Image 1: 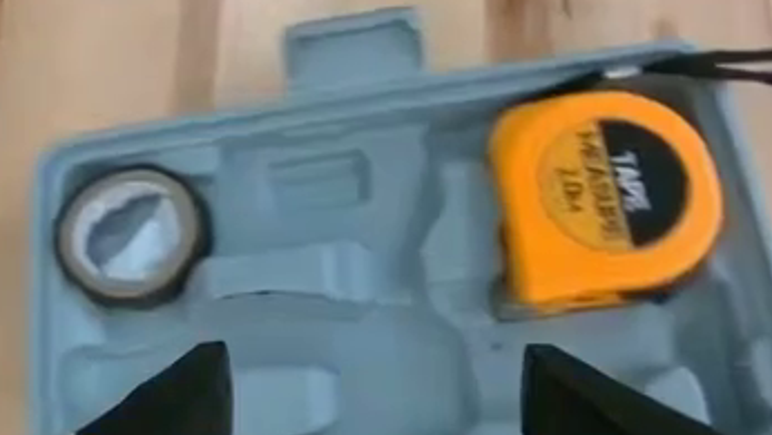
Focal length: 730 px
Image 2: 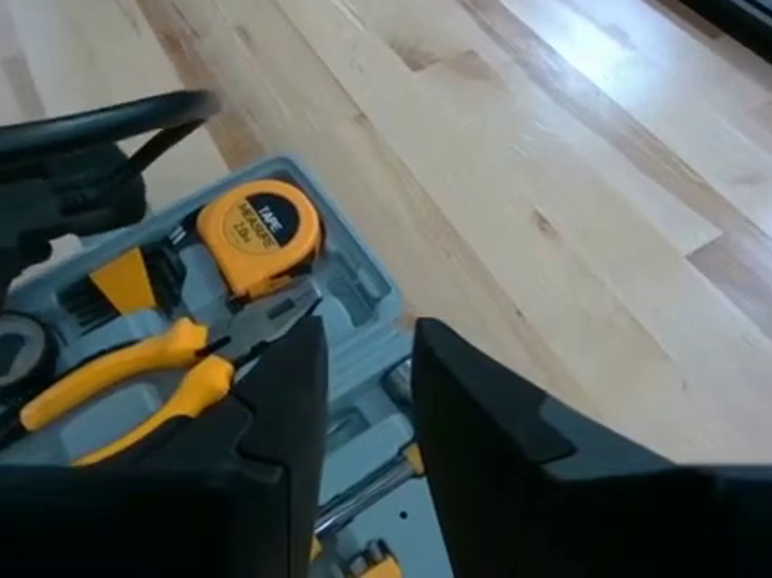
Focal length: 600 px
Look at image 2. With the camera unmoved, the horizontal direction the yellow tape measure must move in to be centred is right.
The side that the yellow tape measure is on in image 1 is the right.
